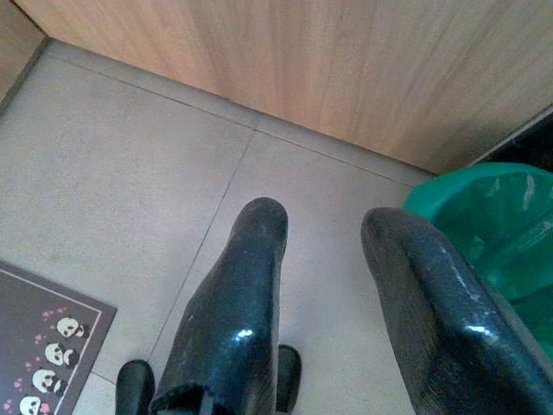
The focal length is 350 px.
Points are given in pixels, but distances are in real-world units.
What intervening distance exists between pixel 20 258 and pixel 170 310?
345 millimetres

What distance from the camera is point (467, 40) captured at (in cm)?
38.0

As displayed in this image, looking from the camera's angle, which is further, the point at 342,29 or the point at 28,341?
the point at 28,341

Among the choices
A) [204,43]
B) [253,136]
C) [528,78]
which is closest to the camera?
[528,78]

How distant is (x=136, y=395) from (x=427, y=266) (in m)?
0.654

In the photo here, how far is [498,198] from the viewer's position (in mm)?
461

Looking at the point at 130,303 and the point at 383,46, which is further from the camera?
the point at 130,303

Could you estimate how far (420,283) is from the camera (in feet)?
0.209

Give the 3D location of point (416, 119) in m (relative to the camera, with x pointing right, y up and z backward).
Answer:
(0.223, 0.128, -0.554)

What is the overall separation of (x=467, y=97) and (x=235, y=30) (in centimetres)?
35.0

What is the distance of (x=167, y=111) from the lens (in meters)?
0.790

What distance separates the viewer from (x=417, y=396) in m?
0.069

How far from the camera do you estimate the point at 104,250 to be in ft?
2.350

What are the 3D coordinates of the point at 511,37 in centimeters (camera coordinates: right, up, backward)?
(24.3, 16.7, -35.7)

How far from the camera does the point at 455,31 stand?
1.232 feet

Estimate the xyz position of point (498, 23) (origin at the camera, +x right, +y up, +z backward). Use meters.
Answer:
(0.224, 0.177, -0.348)

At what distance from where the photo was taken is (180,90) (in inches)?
31.55

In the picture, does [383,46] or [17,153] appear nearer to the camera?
[383,46]

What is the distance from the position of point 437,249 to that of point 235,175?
0.693 metres

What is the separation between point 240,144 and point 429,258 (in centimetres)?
71.8

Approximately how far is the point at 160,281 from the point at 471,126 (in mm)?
623

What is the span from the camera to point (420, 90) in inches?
19.17

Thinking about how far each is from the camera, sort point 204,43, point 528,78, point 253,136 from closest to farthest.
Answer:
point 528,78 → point 204,43 → point 253,136
